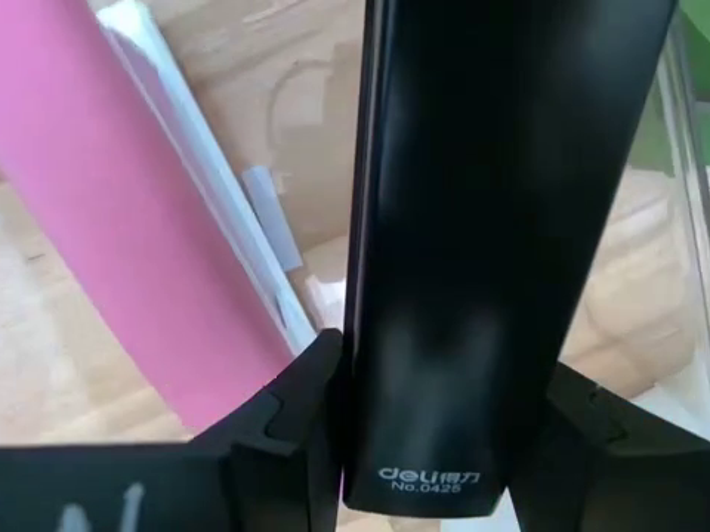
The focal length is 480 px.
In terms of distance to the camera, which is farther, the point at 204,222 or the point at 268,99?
the point at 268,99

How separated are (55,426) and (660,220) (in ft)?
0.812

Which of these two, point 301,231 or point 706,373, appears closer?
point 301,231

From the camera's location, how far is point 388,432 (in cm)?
7.5

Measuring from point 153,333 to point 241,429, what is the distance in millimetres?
53

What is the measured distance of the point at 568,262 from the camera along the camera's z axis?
0.060 m

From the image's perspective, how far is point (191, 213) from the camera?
0.103 metres

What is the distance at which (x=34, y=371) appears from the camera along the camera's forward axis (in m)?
0.176

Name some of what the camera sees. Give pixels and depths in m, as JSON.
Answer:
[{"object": "black stapler", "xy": [490, 222], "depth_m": 0.059}, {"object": "pink stapler", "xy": [122, 222], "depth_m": 0.097}]

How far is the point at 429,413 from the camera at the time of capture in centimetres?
7.3

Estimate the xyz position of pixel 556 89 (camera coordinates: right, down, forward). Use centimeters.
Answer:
(2.2, -1.9, 5.1)

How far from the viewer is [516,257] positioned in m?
0.060

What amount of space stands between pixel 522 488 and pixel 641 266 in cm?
14.7

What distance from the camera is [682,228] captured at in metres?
0.189

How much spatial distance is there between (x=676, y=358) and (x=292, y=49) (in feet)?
0.654

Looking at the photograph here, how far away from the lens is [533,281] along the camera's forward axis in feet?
0.203

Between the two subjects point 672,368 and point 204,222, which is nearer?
point 204,222

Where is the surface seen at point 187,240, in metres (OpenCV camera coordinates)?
(-0.035, -0.005, 0.102)
